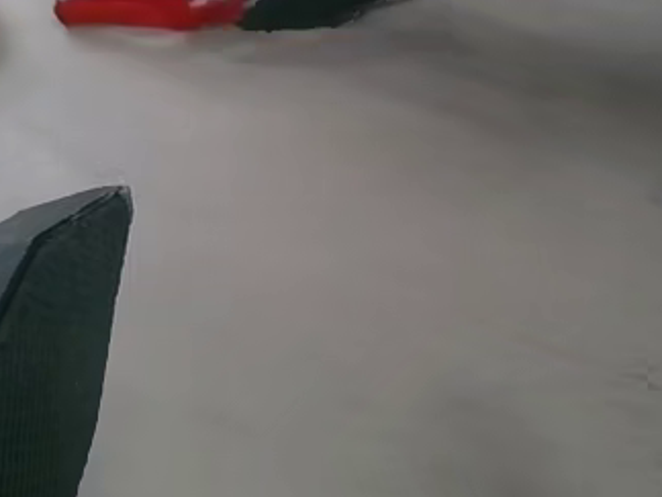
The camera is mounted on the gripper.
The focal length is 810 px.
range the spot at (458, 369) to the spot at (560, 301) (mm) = 33
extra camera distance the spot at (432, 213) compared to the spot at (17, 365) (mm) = 130
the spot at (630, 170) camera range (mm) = 222
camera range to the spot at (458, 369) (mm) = 160
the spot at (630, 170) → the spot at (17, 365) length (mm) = 191
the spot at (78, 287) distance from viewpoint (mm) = 84
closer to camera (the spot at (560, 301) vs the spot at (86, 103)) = spot at (560, 301)
